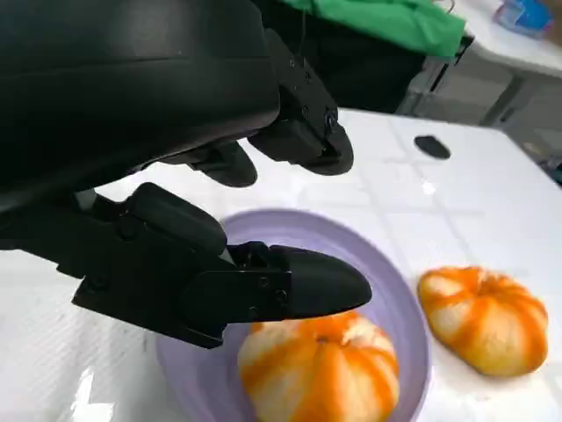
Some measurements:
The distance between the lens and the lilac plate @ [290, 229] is 304 millimetres.
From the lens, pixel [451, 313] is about 263 millimetres away.
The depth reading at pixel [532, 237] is 402 millimetres.
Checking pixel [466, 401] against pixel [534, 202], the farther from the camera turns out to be pixel [534, 202].
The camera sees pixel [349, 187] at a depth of 388 millimetres.
